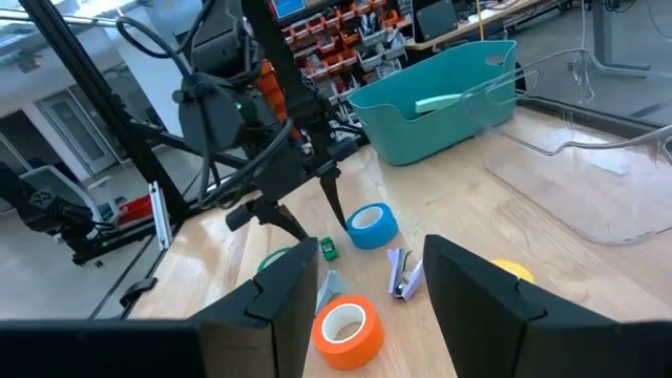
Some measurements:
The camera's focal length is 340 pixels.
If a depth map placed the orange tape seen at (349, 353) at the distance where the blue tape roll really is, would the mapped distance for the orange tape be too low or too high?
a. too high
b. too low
a
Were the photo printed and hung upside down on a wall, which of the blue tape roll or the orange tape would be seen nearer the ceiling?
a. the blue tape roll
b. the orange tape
b
